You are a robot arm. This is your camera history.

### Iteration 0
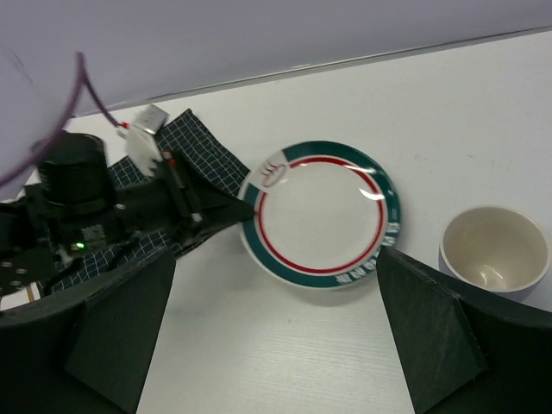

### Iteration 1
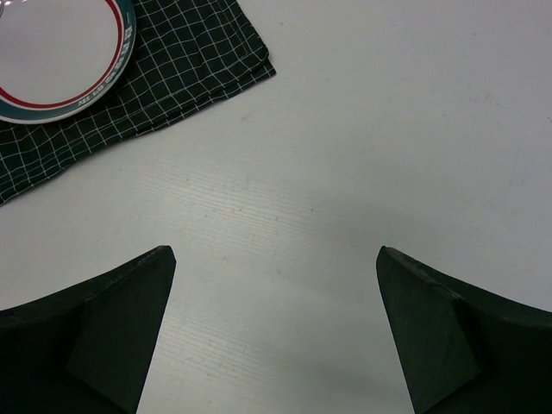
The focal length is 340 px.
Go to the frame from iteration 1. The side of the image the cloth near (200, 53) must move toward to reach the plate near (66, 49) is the left.
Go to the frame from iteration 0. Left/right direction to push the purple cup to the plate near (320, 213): left.
